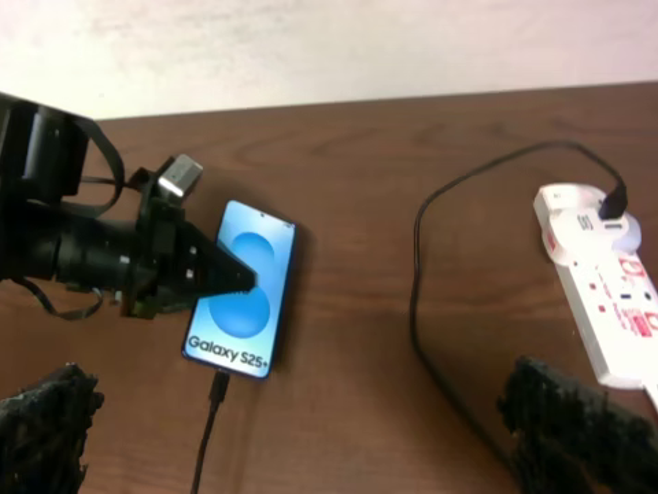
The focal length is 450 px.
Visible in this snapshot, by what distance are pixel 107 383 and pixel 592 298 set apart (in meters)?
0.442

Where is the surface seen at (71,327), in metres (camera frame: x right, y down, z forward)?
(-0.273, 0.085, 0.447)

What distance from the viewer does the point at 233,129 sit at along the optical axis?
0.630m

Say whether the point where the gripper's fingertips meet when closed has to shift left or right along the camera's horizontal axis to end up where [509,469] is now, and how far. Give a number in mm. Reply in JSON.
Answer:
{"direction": "right", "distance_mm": 141}

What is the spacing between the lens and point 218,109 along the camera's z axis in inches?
25.65

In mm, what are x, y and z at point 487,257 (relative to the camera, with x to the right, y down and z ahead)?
(156, 10, 460)

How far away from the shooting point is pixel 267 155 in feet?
1.931

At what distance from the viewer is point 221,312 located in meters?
0.361

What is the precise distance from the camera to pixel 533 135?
0.564m

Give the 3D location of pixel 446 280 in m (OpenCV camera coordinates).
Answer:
(0.113, 0.033, 0.447)

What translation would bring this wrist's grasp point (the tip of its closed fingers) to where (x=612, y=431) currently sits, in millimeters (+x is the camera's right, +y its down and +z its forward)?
(53, -6, -21)

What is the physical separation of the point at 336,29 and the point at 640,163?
1.250ft

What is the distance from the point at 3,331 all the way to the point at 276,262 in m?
0.319

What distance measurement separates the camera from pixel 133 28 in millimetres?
552

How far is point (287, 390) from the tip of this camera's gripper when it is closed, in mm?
310

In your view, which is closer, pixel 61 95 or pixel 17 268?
pixel 17 268

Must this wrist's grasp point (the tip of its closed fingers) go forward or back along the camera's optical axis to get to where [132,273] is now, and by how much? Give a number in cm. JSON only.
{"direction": "forward", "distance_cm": 21.7}

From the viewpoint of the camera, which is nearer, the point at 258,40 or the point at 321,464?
the point at 321,464

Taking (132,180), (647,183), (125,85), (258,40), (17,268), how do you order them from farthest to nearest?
(125,85)
(258,40)
(647,183)
(132,180)
(17,268)

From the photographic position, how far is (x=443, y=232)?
485 mm

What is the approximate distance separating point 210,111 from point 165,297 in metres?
0.418

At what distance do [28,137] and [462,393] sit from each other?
0.375 meters

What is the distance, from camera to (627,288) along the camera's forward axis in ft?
1.299

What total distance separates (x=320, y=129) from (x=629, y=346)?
420mm

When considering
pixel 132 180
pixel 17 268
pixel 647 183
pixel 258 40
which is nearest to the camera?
pixel 17 268

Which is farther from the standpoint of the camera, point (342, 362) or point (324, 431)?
point (342, 362)

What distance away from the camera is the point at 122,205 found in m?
0.554
